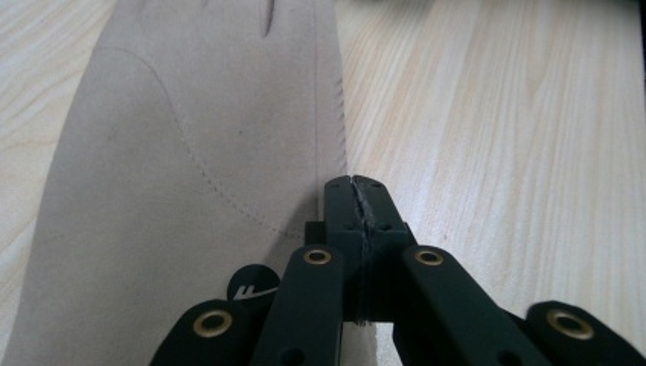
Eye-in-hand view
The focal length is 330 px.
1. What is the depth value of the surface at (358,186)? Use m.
0.098 meters
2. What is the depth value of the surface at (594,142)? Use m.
0.168 meters
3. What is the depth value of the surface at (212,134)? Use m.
0.118 meters
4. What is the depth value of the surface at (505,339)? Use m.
0.049 meters
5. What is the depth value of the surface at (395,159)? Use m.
0.143 meters
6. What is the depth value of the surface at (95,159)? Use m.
0.099 meters
